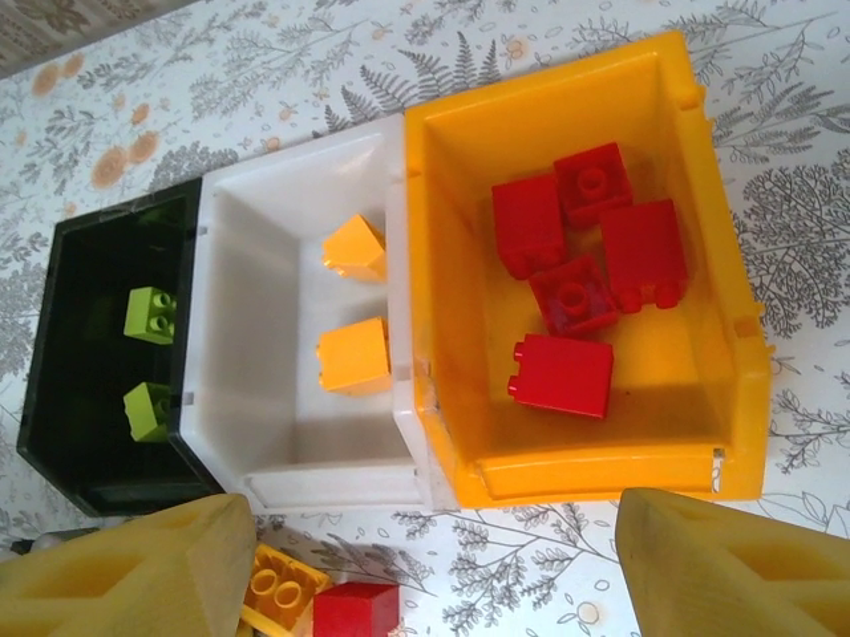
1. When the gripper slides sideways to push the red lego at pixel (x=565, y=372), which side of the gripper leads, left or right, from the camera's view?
right
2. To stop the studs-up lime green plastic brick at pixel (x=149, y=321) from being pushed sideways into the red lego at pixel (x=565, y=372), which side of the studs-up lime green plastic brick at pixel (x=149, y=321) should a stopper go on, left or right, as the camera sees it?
right
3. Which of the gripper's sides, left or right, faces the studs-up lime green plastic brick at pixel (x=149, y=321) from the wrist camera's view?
left
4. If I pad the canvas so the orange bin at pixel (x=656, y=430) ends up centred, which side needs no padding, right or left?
left
